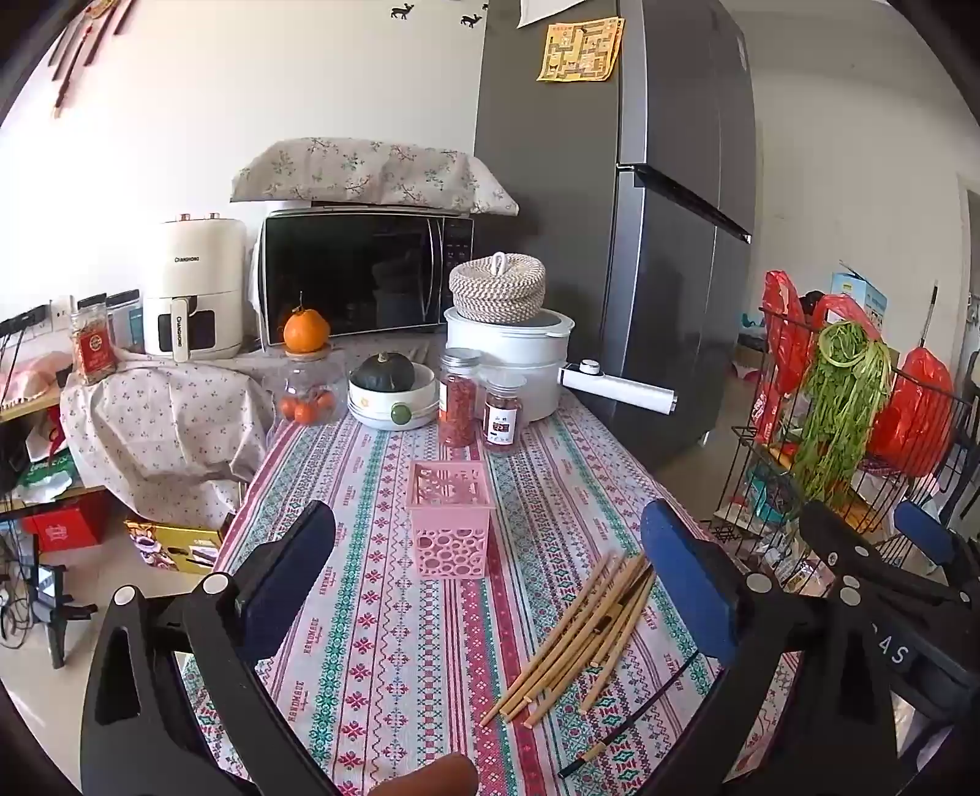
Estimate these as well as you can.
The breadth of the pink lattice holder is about 0.068 meters.
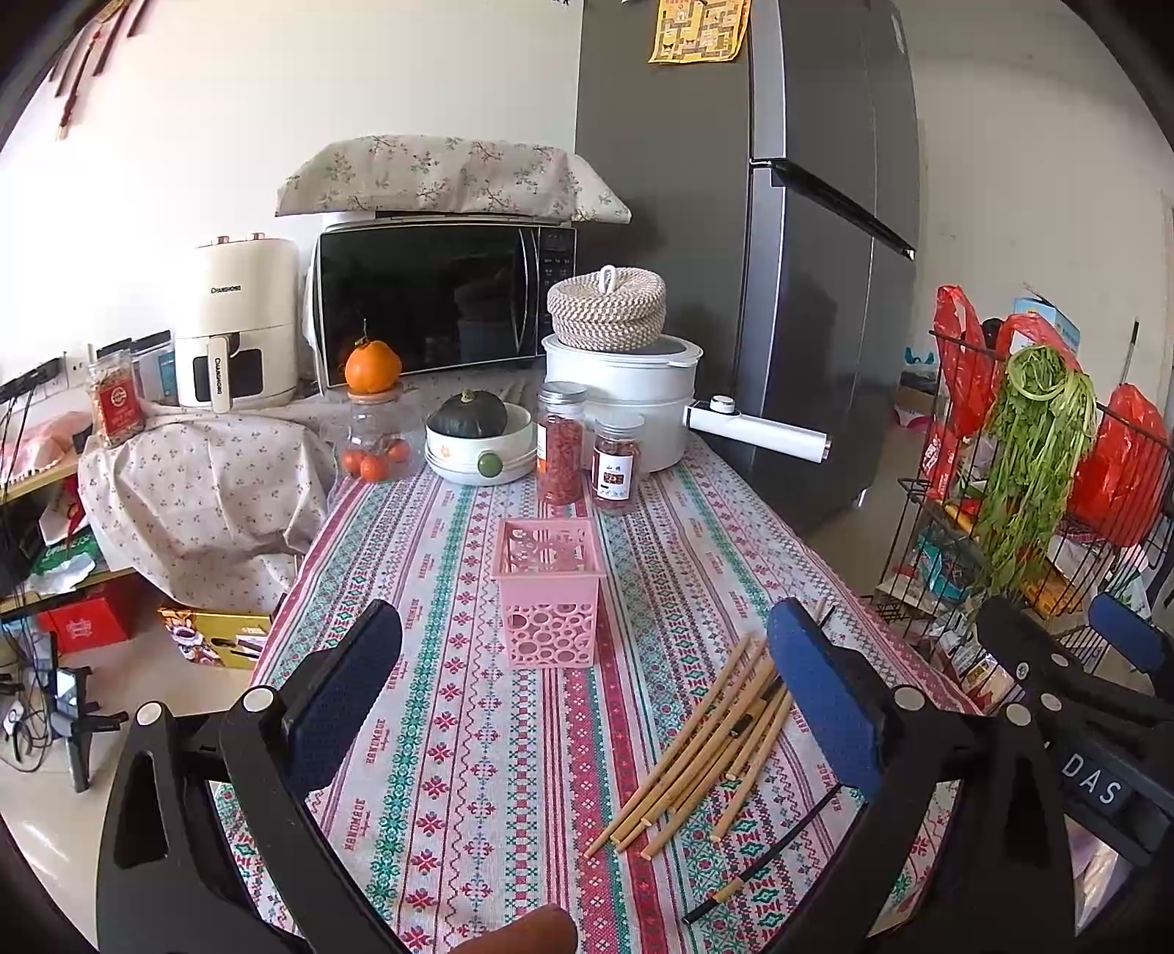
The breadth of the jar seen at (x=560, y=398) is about 0.056 meters.
